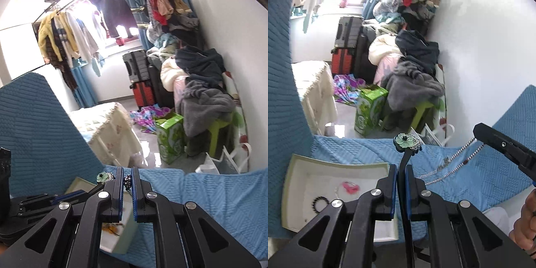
The surface at (47, 146) is at a depth of 0.33 metres.
The surface at (88, 124) sits 0.63 metres from the camera.
The z-distance from the camera to the surface at (181, 60) is 0.79 metres.
The difference in camera distance, the surface at (207, 183) minus the surface at (120, 232), is 0.05 metres.
From the camera's viewpoint, the farther of the surface at (112, 84) and the surface at (176, 49) is the surface at (112, 84).
In the real scene, the surface at (207, 183) and the surface at (112, 84) are separated by 2.25 metres, point to point.
Measured point to point, the surface at (88, 124) and the surface at (181, 60) are 0.80 metres apart.
